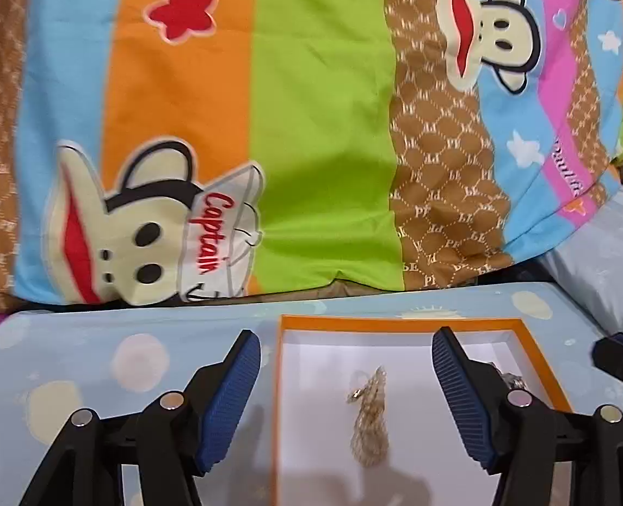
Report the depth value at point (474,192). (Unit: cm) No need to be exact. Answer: 34 centimeters
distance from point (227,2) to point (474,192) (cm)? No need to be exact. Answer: 34 centimeters
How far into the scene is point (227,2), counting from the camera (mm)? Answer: 250 millimeters
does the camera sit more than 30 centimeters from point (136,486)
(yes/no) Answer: no
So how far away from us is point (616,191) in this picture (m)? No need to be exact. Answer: 0.51 meters
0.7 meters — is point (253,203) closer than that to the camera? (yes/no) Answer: yes
